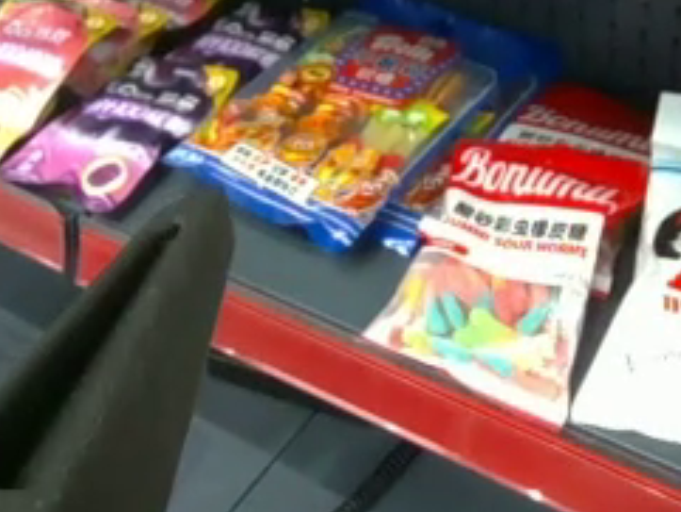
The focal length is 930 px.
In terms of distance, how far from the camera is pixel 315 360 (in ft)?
1.846

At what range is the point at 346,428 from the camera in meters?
0.988

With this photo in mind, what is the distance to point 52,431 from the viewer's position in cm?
9.5

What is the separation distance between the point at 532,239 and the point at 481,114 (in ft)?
0.481

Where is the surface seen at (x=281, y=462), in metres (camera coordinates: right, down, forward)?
(-0.056, 0.213, 0.975)

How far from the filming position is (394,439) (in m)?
0.964

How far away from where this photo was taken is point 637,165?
1.815 ft

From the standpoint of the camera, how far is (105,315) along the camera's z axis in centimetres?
10.8

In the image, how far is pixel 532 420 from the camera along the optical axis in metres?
0.489

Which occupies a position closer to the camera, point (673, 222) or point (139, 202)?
point (673, 222)

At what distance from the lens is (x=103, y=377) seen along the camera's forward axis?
0.100 metres

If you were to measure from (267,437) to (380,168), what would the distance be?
1.561 ft

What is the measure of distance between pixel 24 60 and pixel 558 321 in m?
0.476

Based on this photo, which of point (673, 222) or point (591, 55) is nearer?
point (673, 222)

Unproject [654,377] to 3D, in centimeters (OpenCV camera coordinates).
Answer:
(16.6, 6.5, 47.1)

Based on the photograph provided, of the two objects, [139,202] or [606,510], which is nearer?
[606,510]

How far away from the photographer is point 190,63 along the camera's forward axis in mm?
753

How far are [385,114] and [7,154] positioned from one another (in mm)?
284

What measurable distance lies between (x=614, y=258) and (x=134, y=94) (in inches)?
15.62

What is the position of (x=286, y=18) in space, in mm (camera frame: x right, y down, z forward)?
(-40, -195, 779)

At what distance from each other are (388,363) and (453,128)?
18.0 cm
